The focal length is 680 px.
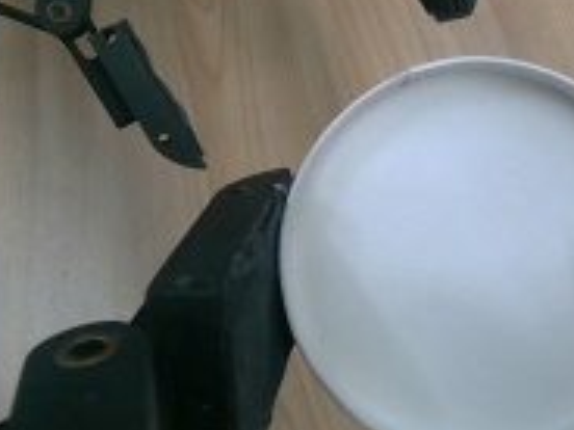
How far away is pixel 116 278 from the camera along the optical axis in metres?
0.280

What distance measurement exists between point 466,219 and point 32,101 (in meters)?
0.274

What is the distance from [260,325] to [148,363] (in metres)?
0.018

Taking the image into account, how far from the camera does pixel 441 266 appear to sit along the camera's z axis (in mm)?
85

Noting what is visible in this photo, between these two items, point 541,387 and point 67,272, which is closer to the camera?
point 541,387

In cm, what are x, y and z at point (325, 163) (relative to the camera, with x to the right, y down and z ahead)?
(0.5, -0.7, 8.9)

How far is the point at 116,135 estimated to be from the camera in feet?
1.000

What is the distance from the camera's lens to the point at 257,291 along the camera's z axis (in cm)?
8.2

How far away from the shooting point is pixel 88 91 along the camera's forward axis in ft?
1.038

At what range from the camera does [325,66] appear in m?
0.300

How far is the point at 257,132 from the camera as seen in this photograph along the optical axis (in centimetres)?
29.3

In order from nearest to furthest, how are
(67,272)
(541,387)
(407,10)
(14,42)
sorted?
1. (541,387)
2. (67,272)
3. (407,10)
4. (14,42)

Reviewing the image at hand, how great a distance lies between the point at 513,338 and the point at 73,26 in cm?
12.5

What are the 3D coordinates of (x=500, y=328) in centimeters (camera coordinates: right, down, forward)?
(2.7, 1.4, 8.3)

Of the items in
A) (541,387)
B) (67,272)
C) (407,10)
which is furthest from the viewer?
(407,10)

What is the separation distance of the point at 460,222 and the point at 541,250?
11mm

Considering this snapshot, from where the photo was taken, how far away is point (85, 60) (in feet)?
0.557

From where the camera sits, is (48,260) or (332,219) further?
(48,260)

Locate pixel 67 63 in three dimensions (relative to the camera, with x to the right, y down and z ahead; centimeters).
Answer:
(-9.6, -6.9, 32.4)

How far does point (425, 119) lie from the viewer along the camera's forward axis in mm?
87

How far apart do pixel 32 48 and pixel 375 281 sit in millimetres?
287

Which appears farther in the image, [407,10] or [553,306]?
[407,10]

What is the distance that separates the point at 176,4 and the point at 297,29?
0.060 metres
